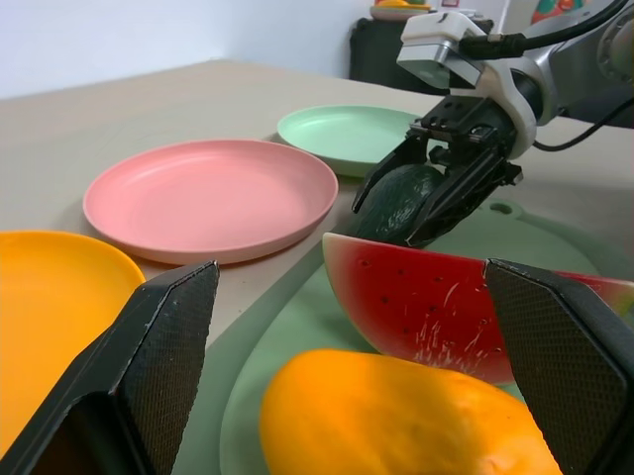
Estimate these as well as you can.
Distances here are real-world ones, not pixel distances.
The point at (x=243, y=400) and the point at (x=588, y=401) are five inches apart.
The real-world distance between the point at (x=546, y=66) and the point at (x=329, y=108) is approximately twelve inches.
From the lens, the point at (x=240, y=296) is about nine inches away.
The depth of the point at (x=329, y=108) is twenty inches.
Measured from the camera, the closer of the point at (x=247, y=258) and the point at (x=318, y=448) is the point at (x=318, y=448).
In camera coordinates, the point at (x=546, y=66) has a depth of ten inches.
